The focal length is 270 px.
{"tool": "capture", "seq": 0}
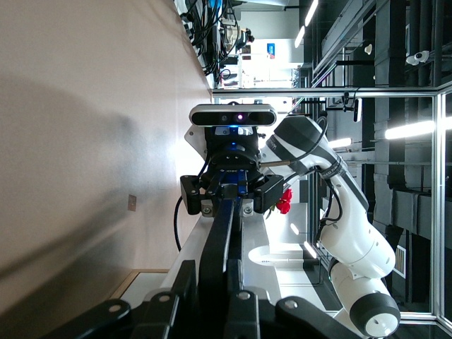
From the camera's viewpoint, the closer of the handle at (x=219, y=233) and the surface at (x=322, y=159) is the handle at (x=219, y=233).
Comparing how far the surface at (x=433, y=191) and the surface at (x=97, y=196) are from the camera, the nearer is the surface at (x=97, y=196).
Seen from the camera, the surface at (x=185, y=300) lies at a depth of 129mm.
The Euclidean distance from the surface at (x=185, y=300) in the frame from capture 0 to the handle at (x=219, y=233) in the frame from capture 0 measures 48mm.
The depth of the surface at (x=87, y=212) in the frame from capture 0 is 297mm.
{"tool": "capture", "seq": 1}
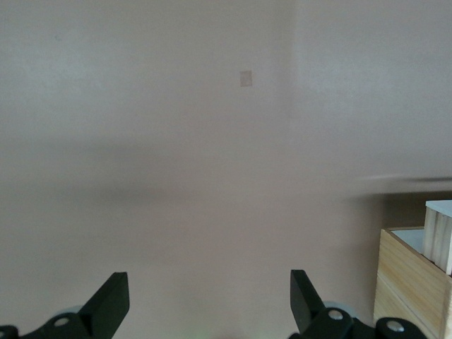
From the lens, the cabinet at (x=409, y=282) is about 523mm away.
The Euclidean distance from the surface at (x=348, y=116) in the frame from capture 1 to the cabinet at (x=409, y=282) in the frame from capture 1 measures 344mm.
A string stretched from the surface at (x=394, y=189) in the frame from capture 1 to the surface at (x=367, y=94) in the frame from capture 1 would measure 219mm.
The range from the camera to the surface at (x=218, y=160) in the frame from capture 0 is 346mm.
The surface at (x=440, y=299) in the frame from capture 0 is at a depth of 1409mm.
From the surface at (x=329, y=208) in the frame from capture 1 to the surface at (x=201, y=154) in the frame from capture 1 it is 307mm.
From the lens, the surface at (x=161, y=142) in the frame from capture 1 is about 573mm away.
